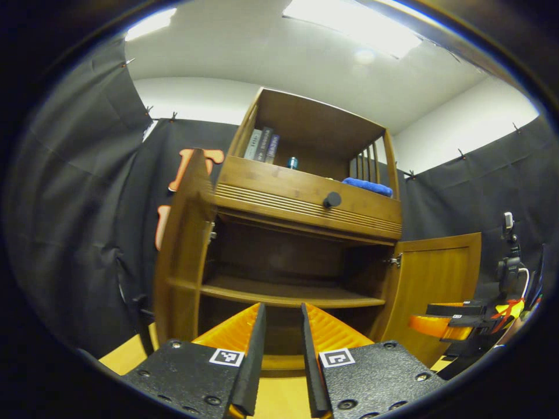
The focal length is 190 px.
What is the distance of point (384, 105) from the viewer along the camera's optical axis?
1.70m

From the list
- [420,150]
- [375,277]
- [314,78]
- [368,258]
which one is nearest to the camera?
[375,277]

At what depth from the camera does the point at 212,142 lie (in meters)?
1.02

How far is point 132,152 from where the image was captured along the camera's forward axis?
0.80 meters

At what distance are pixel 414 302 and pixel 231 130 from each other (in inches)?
51.75

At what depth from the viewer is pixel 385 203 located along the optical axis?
0.50 metres

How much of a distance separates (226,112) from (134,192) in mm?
1237

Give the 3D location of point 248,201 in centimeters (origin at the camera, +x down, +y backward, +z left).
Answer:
(-2.2, -42.5, 7.0)

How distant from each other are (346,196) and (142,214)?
1007 millimetres

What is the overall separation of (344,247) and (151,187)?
1081mm

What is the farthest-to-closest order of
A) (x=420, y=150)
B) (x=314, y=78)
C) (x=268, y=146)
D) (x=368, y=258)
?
(x=314, y=78) > (x=420, y=150) > (x=268, y=146) > (x=368, y=258)

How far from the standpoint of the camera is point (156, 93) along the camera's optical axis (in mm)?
1460

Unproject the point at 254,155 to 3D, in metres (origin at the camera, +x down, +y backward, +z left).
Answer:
(-0.231, -0.674, 0.094)

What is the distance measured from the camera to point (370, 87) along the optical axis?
5.021ft

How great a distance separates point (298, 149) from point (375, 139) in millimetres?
405

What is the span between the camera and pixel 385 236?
0.46m

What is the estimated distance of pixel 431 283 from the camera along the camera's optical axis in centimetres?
31.2

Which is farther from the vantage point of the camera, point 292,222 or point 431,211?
point 431,211

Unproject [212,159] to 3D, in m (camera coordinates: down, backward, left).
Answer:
(-0.320, -0.976, 0.378)

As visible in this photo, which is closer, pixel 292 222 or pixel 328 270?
pixel 292 222

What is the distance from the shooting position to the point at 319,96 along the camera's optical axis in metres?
1.90

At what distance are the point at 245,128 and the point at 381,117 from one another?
219.7cm

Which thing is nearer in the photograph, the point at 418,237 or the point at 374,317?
the point at 374,317
